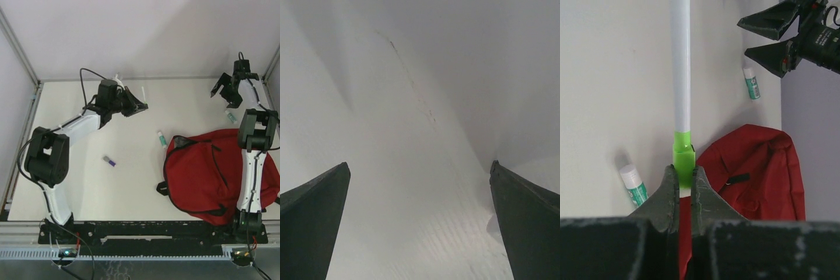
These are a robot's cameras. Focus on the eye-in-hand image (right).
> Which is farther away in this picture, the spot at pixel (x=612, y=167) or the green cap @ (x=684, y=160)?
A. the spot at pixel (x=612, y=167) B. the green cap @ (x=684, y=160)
A
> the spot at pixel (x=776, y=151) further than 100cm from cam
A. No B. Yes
A
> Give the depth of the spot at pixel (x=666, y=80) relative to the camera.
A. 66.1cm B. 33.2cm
B
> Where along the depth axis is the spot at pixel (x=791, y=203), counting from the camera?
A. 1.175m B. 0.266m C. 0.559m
C
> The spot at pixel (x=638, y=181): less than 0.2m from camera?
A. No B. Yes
A
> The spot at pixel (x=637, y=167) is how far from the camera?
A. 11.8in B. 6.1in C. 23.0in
A
